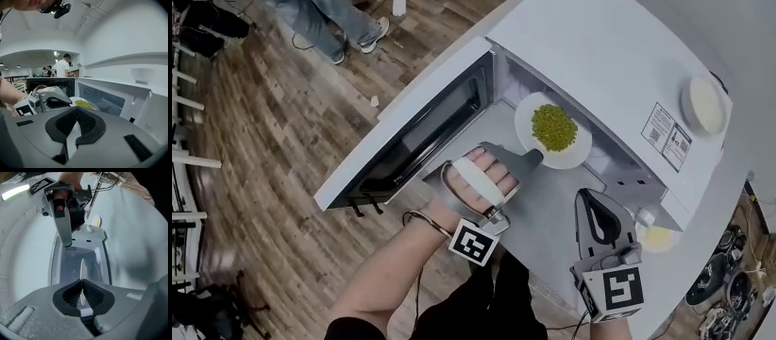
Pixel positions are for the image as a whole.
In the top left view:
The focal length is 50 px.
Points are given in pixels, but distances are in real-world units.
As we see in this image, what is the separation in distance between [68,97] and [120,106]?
40.0 centimetres

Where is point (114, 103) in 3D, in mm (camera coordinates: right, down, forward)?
(255, 161, 379)

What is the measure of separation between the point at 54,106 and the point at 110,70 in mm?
1483

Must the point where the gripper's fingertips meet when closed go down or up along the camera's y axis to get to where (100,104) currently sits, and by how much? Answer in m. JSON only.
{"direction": "down", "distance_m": 0.114}

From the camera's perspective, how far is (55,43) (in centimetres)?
163.0

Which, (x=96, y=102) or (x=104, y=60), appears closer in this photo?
(x=96, y=102)

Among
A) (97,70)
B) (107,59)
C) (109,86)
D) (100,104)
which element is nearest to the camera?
(109,86)

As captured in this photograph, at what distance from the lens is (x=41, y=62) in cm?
350.8

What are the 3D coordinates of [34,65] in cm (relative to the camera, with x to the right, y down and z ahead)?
(-462.4, -170.2, 324.1)

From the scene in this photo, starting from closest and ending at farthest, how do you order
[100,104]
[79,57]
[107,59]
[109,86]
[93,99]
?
1. [109,86]
2. [100,104]
3. [93,99]
4. [107,59]
5. [79,57]

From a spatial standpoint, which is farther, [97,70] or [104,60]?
[97,70]

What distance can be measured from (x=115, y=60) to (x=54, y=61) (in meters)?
5.052

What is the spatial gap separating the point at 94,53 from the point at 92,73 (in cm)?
74.5

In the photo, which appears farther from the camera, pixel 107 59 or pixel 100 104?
pixel 107 59

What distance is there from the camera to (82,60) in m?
2.307

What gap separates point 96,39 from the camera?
137.2 cm

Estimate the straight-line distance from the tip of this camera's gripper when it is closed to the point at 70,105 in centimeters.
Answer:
8.6

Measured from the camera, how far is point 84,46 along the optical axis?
2.073 meters

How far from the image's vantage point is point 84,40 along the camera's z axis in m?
2.005

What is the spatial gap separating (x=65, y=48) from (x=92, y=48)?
4.117 feet

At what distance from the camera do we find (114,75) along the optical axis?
1.199 m

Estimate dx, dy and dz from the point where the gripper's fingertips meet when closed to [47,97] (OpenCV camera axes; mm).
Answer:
(-101, -5, 31)

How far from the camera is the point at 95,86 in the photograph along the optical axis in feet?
0.582

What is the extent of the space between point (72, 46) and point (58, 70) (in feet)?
5.400

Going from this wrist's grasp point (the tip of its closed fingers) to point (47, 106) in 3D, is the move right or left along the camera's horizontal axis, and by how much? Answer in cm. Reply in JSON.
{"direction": "left", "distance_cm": 11.0}

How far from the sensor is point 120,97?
9.9cm

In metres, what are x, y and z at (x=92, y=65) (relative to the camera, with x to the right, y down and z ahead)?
(0.340, -0.763, 1.972)
